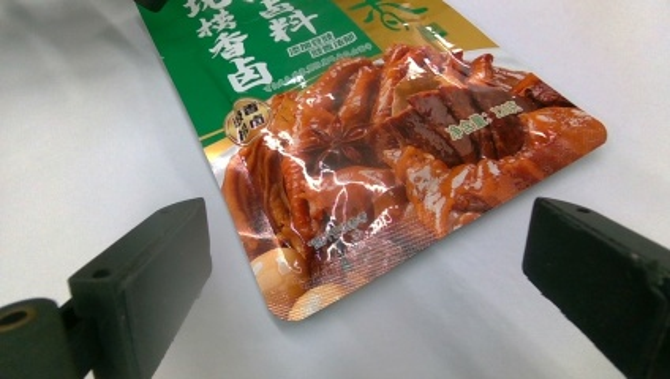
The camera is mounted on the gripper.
Question: Which one is closer to the lens, the spot at 242,251 or the spot at 214,57, in this image?
Answer: The spot at 242,251

Question: Which is farther away in this picture, the spot at 82,313 or the spot at 68,207?
Answer: The spot at 68,207

Question: Compute the depth of the spot at 346,360 in camera coordinates.
Answer: 11.9 cm

Question: How do the spot at 302,131 and the spot at 315,318 compare, which is closer to the camera?
Answer: The spot at 315,318

Question: Please determine how far apart the spot at 242,251 and the spot at 302,131 are.
Answer: 6.0 cm

